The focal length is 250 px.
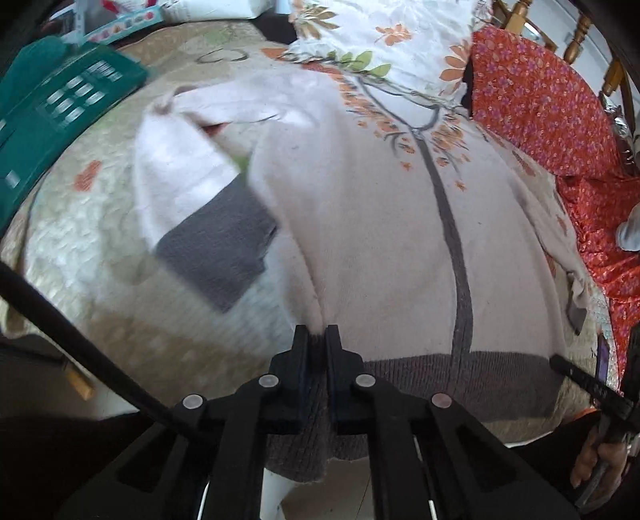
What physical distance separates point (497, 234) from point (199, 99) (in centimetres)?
38.7

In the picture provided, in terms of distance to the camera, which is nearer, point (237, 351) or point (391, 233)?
point (237, 351)

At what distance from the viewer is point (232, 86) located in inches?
8.79

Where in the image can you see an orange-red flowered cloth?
(539, 100)

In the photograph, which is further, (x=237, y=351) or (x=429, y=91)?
(x=429, y=91)

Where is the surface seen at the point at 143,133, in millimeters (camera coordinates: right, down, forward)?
(-165, -128, 165)

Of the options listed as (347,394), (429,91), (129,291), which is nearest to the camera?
(347,394)

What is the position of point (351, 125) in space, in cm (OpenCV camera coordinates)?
(4.5, -18.3, 27.7)

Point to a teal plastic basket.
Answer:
(52, 116)

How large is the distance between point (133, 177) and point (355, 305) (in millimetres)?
224

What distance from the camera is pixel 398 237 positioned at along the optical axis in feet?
0.653

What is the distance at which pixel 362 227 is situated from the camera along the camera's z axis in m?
0.195

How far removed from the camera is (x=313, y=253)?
0.561 ft

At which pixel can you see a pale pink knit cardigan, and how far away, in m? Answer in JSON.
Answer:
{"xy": [371, 223], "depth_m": 0.199}

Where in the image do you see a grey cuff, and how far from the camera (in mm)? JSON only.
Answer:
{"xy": [216, 248], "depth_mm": 155}

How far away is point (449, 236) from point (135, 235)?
0.278 metres

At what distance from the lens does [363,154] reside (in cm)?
24.7

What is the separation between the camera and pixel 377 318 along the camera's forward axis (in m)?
0.162

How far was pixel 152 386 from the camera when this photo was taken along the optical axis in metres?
0.128

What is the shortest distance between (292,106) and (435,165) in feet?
0.662

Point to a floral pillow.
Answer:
[383,31]

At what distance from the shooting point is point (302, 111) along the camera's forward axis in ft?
0.881
